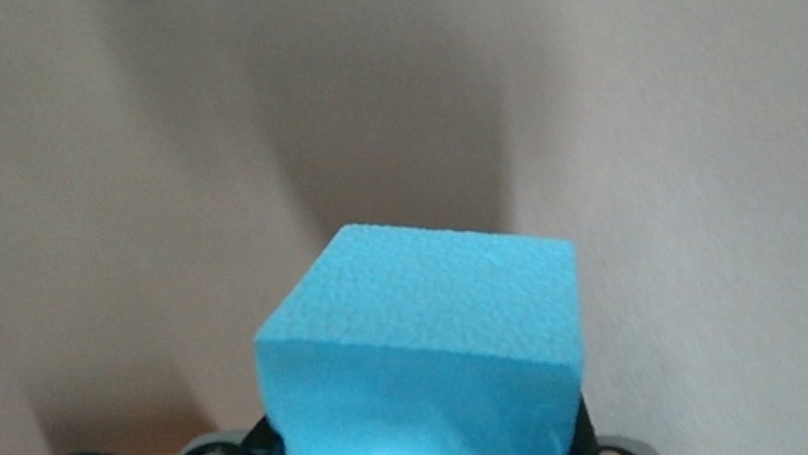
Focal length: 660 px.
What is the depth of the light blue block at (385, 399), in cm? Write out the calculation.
Actual span ~ 5.8 cm
Opposite edges: (263, 399), (577, 399)
Apparent span = 577 - 263 = 314 px
Depth = focal length * actual span / apparent span = 660 * 5.8 / 314 = 12.2 cm
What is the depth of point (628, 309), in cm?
22.9
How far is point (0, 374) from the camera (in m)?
0.25
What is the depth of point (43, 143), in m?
0.22
